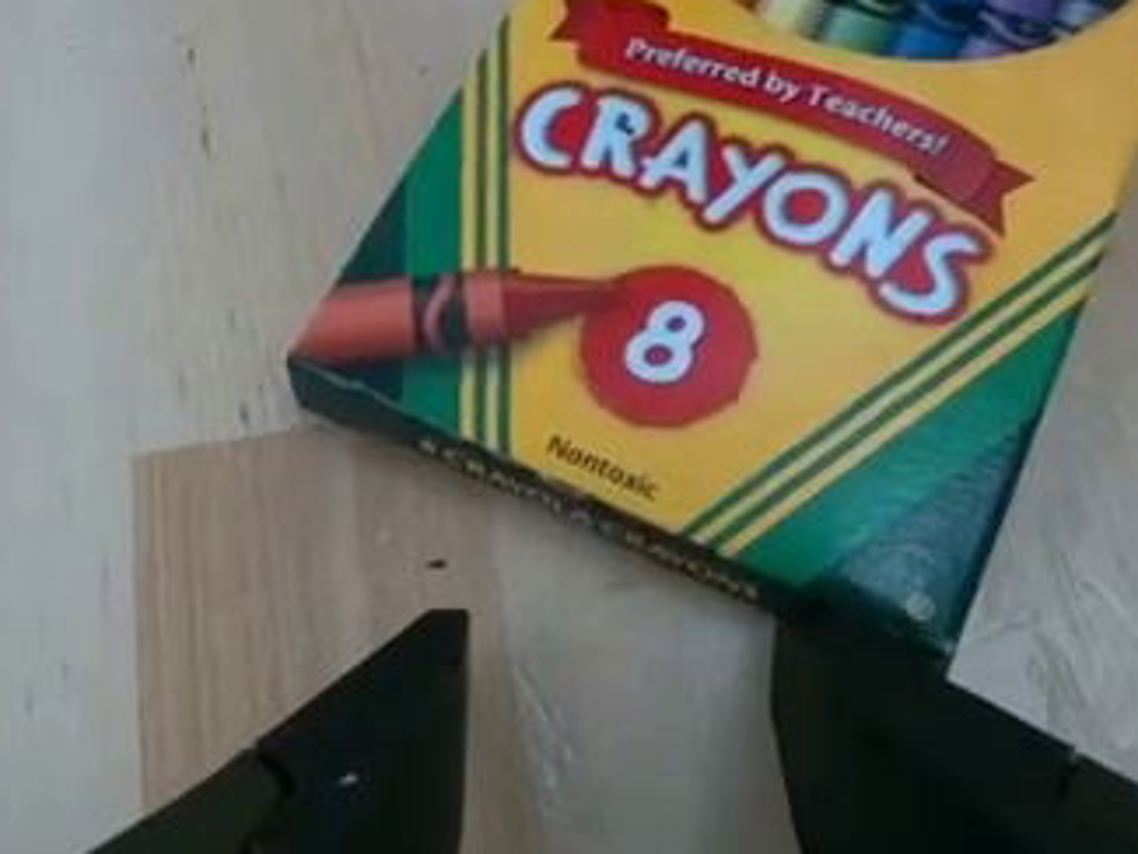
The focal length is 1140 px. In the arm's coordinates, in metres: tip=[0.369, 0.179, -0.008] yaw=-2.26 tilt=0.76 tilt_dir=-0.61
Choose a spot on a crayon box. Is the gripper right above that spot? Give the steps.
Crayon box: at (705, 299)
Where the gripper would land: (626, 665)
Offset right in the picture ≈ 0.009 m
Offset up in the picture ≈ 0.036 m
Picture right, in the arm's axes = (cos(yaw), sin(yaw)) = (cos(-2.26), sin(-2.26)) = (-0.636, -0.772)
Picture up, in the arm's axes = (-sin(yaw), cos(yaw)) = (0.772, -0.636)
Move = offset right × picture right + offset up × picture up = 0.009 × (-0.636, -0.772) + 0.036 × (0.772, -0.636) = (0.022, -0.030) m
Goal = tip + move = (0.369, 0.179) + (0.022, -0.030) = (0.391, 0.149) m
Distance to move = √(0.022² + (-0.030)²) = 0.037 m
Lined up (within 0.02 m)? 0.037 ≥ 0.02, so no
